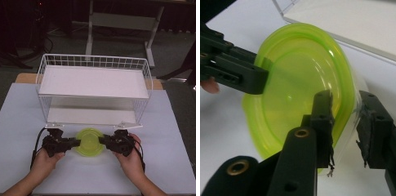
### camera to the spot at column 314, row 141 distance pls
About 6.5 cm.

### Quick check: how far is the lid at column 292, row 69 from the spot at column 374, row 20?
~14.2 cm

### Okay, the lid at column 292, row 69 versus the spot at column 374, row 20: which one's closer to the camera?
The lid at column 292, row 69 is nearer.

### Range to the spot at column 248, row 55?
It's about 16.9 cm away.

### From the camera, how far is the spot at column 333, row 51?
11.6 cm, roughly.

